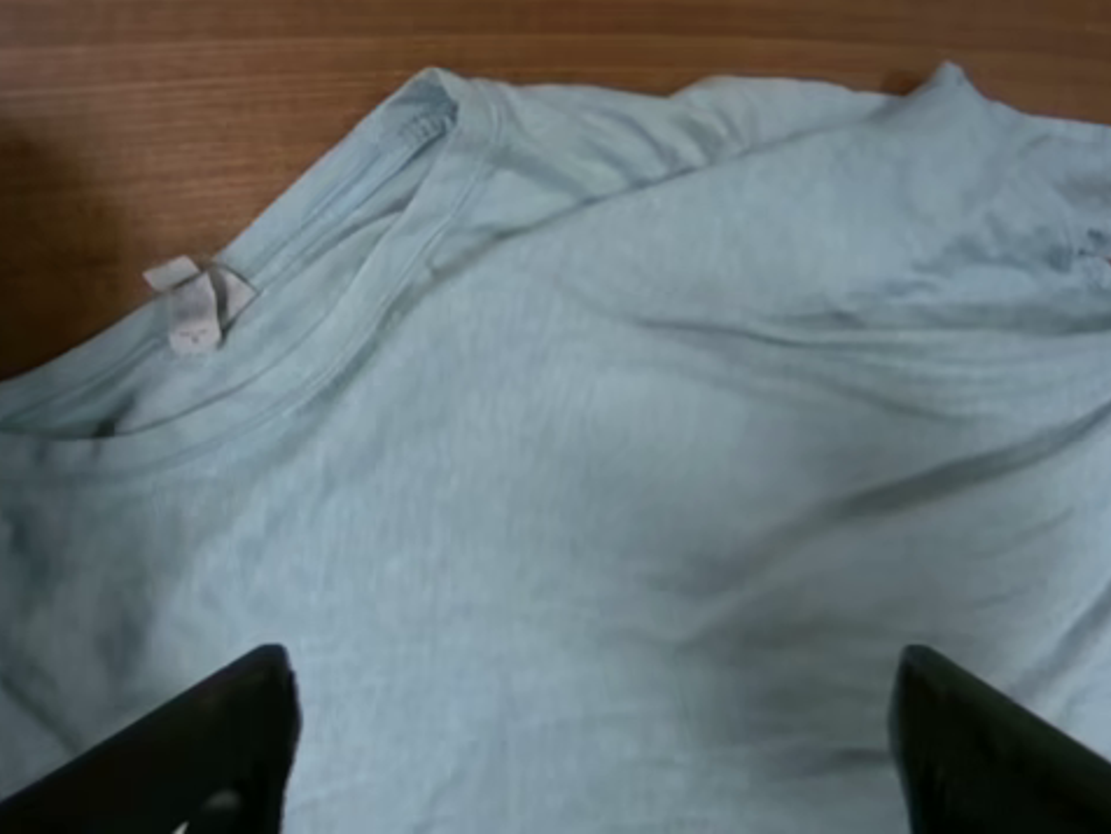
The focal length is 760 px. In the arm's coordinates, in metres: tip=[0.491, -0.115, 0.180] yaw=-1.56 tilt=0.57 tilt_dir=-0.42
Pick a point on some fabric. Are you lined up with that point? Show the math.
Fabric: at (696, 402)
Where the gripper would land: (465, 532)
Offset right in the image ≈ 0.091 m
Offset up in the image ≈ 0.050 m
Image right, in the arm's axes = (cos(yaw), sin(yaw)) = (cos(-1.56), sin(-1.56)) = (0.011, -1.000)
Image up, in the arm's axes = (-sin(yaw), cos(yaw)) = (1.000, 0.011)
Move = offset right × image right + offset up × image up = 0.091 × (0.011, -1.000) + 0.050 × (1.000, 0.011) = (0.051, -0.090) m
Goal = tip + move = (0.491, -0.115) + (0.051, -0.090) = (0.542, -0.205) m
Distance to move = √(0.051² + (-0.090)²) = 0.103 m
Lined up (within 0.02 m)? 0.103 ≥ 0.02, so no
